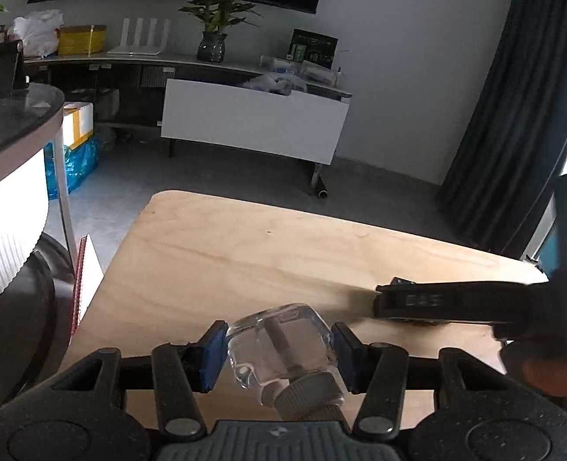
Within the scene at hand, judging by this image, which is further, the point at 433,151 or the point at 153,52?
the point at 433,151

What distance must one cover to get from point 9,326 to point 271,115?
922mm

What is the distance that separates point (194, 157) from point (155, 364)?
134.4 centimetres

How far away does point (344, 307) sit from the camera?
24.6cm

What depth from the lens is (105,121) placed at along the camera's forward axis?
1.112 metres

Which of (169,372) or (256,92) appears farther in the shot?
(256,92)

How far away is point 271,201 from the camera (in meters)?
1.169

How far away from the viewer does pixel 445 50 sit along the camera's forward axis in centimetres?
122.4

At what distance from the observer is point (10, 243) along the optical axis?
32.8cm

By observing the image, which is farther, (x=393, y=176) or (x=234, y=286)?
(x=393, y=176)

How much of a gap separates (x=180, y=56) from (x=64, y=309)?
99.2 centimetres

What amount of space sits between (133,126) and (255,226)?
1045 millimetres

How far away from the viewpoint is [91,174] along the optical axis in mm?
1062

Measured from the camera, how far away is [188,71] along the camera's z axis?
0.993 m

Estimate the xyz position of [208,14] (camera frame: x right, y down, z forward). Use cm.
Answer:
(-26.7, -79.0, 98.5)

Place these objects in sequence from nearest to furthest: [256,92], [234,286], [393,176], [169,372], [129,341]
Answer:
[169,372] < [129,341] < [234,286] < [256,92] < [393,176]

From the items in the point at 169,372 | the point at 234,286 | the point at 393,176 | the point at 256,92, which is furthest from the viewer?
the point at 393,176

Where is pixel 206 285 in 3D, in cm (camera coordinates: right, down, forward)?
(-5.6, 4.0, 23.2)

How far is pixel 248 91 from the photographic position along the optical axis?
0.946 metres

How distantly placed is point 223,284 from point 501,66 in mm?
1573

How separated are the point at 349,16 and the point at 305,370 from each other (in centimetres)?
146.4

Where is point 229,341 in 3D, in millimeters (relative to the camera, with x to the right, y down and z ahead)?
(-23, 47, 133)

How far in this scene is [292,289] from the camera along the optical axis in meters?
0.252
